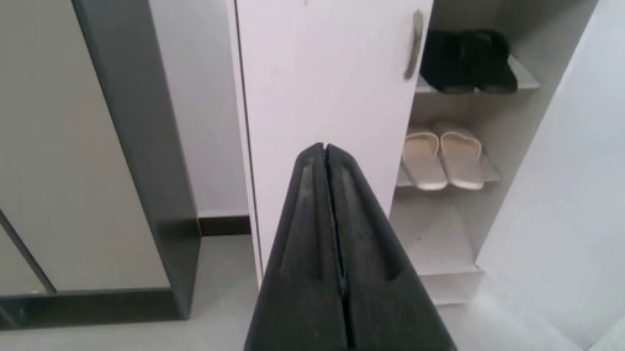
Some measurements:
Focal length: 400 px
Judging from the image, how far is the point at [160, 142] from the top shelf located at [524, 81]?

606 millimetres

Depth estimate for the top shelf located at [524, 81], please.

638 millimetres

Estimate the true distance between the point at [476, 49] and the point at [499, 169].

222 millimetres

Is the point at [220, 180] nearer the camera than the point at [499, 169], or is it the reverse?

the point at [499, 169]

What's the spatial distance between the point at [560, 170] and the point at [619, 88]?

144 millimetres

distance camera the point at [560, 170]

628 millimetres

